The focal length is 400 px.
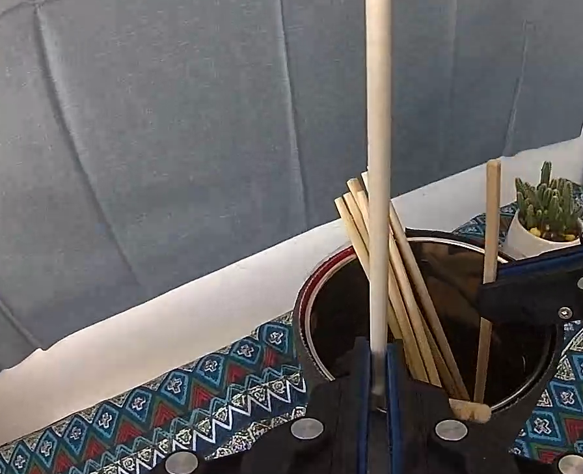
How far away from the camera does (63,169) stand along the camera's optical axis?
0.305m

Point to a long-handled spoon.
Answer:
[379, 140]

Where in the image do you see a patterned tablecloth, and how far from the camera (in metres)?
(116,446), 0.275 metres

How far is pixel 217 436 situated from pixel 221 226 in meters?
0.205

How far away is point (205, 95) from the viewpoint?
33.2 centimetres

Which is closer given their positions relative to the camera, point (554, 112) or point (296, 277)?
point (296, 277)

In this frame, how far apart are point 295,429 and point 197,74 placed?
1.021ft

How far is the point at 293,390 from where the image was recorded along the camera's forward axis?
305mm

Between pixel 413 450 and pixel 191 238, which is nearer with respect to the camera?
pixel 413 450

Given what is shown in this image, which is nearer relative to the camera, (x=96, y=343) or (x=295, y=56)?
(x=295, y=56)

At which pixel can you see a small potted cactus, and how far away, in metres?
(546, 212), 0.294 metres

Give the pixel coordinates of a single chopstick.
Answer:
[487,277]

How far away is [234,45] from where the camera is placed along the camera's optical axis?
0.319 meters

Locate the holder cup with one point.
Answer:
[533,368]

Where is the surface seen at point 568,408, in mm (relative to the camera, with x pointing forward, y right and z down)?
(234, 208, 134)

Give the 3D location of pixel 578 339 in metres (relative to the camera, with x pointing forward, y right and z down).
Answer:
(0.279, 0.250, 0.092)

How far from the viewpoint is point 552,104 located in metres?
0.538

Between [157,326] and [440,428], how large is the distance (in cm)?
40.1

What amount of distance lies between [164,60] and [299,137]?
0.512 ft

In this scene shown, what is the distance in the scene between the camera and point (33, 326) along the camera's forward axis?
35.4 cm

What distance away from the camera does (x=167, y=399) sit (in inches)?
12.20

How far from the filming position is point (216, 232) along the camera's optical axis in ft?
1.334
